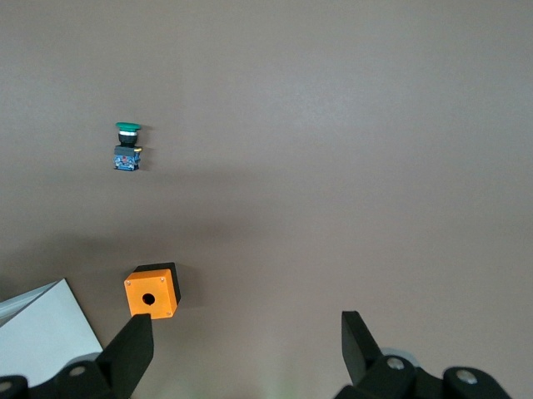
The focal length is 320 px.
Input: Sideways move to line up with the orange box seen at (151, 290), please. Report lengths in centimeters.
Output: Left 18.7 centimeters
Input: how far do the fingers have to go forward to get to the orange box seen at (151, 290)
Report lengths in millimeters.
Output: 375 millimeters
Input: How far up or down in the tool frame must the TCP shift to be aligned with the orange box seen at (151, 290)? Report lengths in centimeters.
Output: Down 13.9 centimeters
